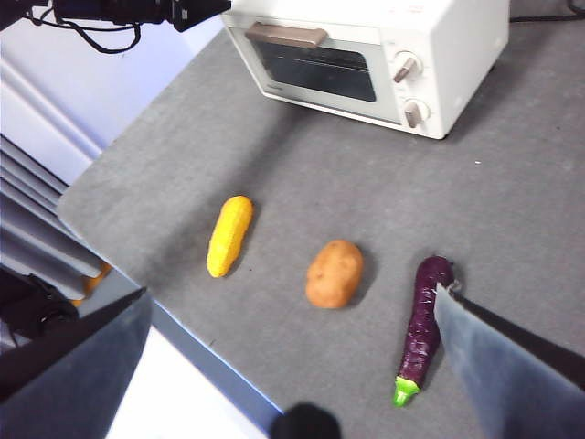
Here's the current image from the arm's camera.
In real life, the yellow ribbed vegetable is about 13cm long.
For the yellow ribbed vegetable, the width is 4cm.
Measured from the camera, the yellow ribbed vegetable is 62cm away.
